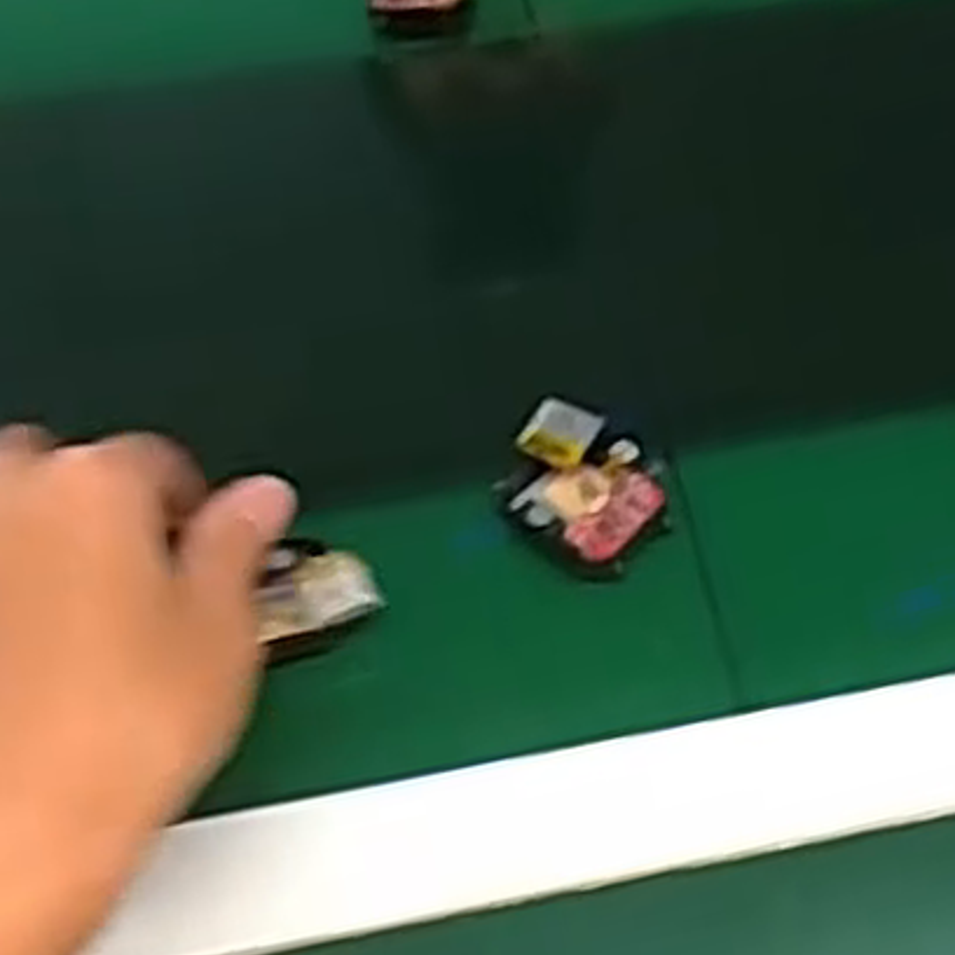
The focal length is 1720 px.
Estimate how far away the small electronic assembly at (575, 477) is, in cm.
51.6
